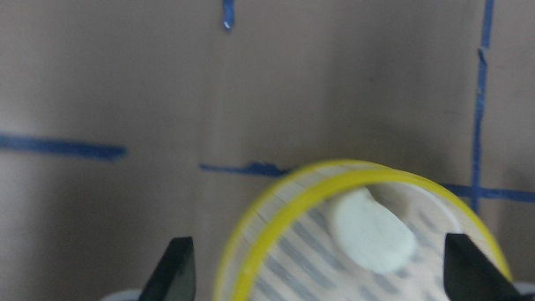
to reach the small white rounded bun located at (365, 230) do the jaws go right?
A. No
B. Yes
B.
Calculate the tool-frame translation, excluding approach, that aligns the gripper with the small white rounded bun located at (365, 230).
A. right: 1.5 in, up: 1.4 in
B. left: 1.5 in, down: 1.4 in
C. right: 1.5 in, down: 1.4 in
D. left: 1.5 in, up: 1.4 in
C.
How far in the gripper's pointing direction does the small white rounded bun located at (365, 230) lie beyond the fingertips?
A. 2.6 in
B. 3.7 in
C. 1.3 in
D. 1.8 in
B.
